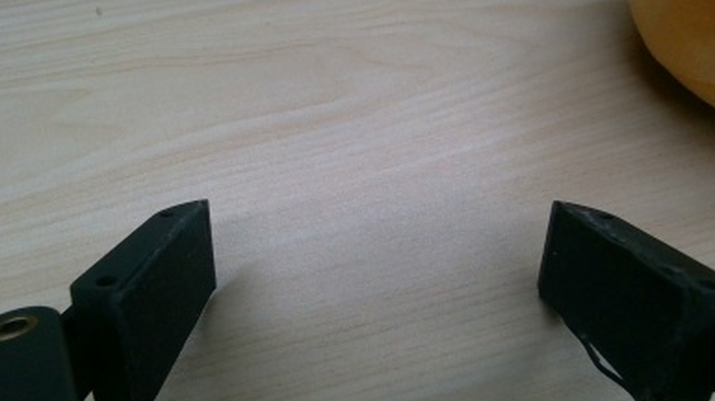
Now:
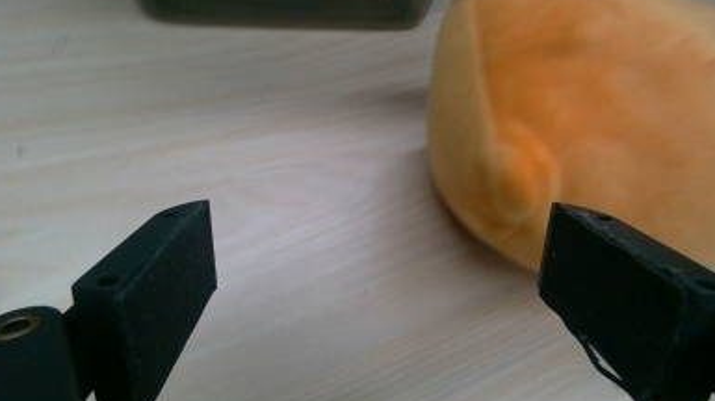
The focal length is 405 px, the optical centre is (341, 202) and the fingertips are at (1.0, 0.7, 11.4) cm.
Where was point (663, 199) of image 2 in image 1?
out of view
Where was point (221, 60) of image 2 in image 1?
out of view
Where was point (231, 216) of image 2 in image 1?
[331, 78]
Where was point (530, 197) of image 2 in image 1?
out of view
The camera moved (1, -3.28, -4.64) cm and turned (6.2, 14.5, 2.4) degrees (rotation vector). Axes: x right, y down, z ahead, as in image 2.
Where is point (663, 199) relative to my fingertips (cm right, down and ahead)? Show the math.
Match in image 1: out of view, so can't triangulate
Depth by eye ≈ 14.4 cm
Right of the camera ≈ 11.6 cm
Down from the camera ≈ -0.1 cm
Offset = (right, down, depth) − fingertips = (11.6, -0.1, 14.4) − (1.0, 0.7, 11.4) = (10.6, -0.8, 3.0) cm
Between the fingers? no
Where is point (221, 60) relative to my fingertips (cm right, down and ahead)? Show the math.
Match in image 1: out of view, so can't triangulate
Depth by eye ≈ 24.4 cm
Right of the camera = (x − centre x) × depth / focal length = (221 − 341) × 24.4 / 405 = -7.2 cm
Down from the camera = (y − centre y) × depth / focal length = (60 − 202) × 24.4 / 405 = -8.6 cm
Offset = (right, down, depth) − fingertips = (-7.2, -8.6, 24.4) − (1.0, 0.7, 11.4) = (-8.2, -9.3, 13.0) cm
Between the fingers? no
